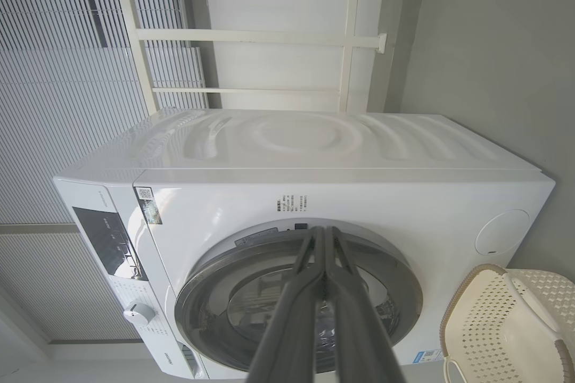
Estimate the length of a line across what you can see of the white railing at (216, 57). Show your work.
Actual size ≈ 88.8 cm
Edges: (133, 57), (351, 57)
Apparent size = 351 - 133 = 218 px
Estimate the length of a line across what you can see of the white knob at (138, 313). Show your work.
Actual size ≈ 5.3 cm
Edges: (126, 307), (150, 319)
Apparent size = sqrt((150 - 126)^2 + (319 - 307)^2) = 27 px
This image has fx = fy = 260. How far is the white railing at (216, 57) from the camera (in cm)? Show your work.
Distance = focal length * actual size / apparent size = 260 * 88.8 / 218 = 105.9 cm
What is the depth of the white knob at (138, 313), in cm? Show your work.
Distance = focal length * actual size / apparent size = 260 * 5.3 / 27 = 51.0 cm
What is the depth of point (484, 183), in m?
0.43
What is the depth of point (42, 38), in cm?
107.1
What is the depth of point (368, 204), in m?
0.43
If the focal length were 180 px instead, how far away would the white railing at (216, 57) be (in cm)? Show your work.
Distance = focal length * actual size / apparent size = 180 * 88.8 / 218 = 73.3 cm
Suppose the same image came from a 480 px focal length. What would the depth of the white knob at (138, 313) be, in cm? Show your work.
Distance = focal length * actual size / apparent size = 480 * 5.3 / 27 = 94.2 cm
